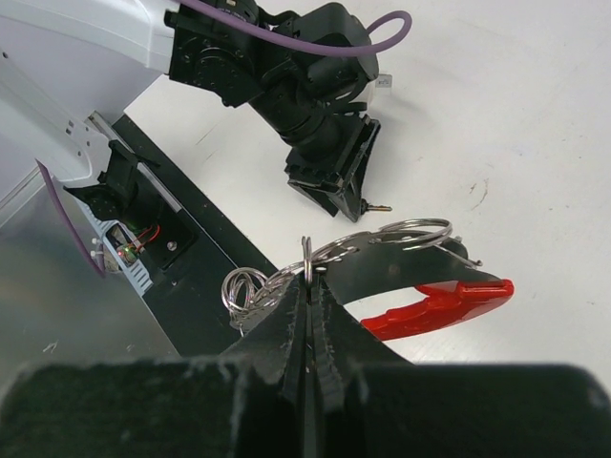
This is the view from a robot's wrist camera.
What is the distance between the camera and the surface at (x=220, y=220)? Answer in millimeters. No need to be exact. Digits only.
595

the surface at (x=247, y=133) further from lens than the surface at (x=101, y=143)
Yes

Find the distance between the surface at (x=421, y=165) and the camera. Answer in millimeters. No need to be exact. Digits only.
519

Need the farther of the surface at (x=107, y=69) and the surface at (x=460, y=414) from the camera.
surface at (x=107, y=69)

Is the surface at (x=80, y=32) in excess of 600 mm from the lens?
No

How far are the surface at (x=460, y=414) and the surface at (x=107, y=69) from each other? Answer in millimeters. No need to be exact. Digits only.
899

